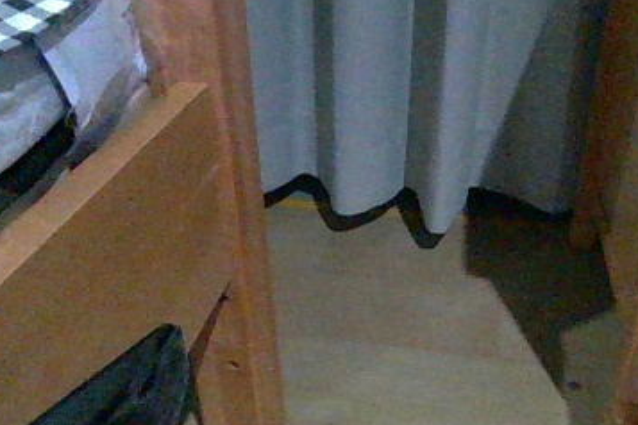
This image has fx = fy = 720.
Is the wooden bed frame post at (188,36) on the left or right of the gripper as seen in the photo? left
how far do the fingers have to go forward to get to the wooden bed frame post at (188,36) 36.7 centimetres
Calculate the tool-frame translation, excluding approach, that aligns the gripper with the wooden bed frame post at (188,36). 14.4 centimetres left, then 6.3 centimetres down
